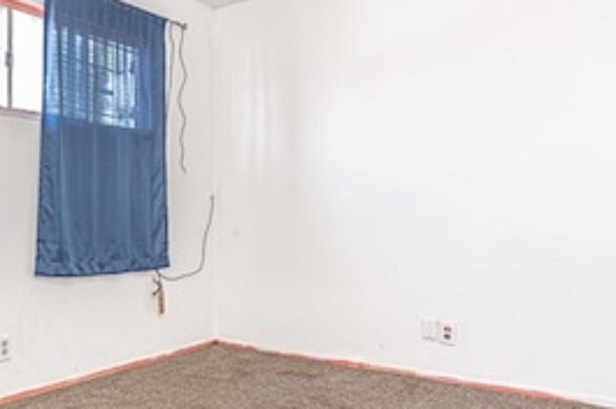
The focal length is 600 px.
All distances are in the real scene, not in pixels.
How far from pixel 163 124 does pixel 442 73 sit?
1.57m

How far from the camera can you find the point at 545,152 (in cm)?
337

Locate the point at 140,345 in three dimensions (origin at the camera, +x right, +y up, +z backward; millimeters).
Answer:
(-1015, -844, -3476)

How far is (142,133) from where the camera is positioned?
3.42 meters

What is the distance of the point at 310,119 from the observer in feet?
12.7

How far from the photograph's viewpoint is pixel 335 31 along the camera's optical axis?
384cm

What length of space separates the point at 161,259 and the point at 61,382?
97cm

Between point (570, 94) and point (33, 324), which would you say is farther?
point (570, 94)

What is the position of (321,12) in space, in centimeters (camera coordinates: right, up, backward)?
(3, 117, -387)

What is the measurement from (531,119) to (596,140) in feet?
0.94

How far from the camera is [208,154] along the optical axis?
4141 mm

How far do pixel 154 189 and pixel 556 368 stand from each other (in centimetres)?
225

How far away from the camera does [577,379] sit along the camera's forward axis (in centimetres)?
329

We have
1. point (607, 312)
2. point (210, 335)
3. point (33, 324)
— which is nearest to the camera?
point (33, 324)

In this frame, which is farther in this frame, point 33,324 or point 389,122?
point 389,122

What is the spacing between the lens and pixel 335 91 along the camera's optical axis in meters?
3.82

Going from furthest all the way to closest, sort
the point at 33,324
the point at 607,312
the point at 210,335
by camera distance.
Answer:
1. the point at 210,335
2. the point at 607,312
3. the point at 33,324

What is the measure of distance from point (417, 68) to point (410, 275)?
3.75ft

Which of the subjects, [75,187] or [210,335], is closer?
[75,187]

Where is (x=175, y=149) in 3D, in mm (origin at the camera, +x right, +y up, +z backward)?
(-887, 358, -3861)

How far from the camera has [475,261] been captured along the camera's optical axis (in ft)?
11.5

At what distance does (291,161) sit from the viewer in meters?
3.92

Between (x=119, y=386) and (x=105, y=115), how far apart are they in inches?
57.0
